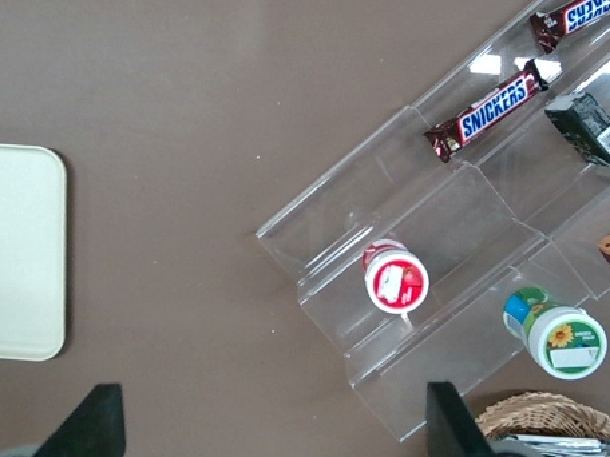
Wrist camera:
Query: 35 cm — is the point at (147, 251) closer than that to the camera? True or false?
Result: False.
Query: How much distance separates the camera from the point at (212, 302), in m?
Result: ~0.632 m.
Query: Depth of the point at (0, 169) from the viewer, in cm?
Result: ~61.7 cm.
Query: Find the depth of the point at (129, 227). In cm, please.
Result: ~62.2 cm.
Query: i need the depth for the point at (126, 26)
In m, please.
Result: ~0.585 m.
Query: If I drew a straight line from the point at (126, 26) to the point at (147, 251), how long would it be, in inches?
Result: ~10.1 in.
